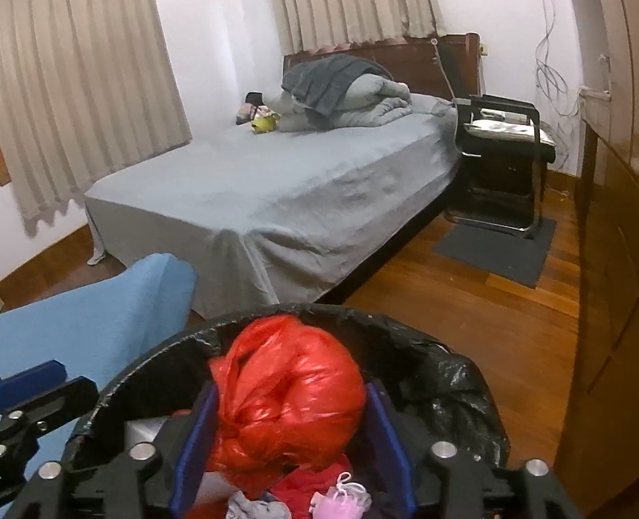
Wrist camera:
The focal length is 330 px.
Question: The surface at [226, 272] or the surface at [300, 490], farther from camera?
Answer: surface at [226, 272]

Question: Where along the depth axis is the crumpled red plastic bag at [286, 391], counting from the camera (millimeters)? Number only.
Answer: 103

Question: the camera and the bin at [454, 365] less than 400 millimeters apart? Write 1 for yes and 0 for no.
Answer: 1

Question: please estimate depth for the surface at [152, 47]
(in millimeters) Number only.
Answer: 2089

Question: Between the surface at [510, 299] and the surface at [117, 217], which is at greater depth?
Answer: surface at [117, 217]

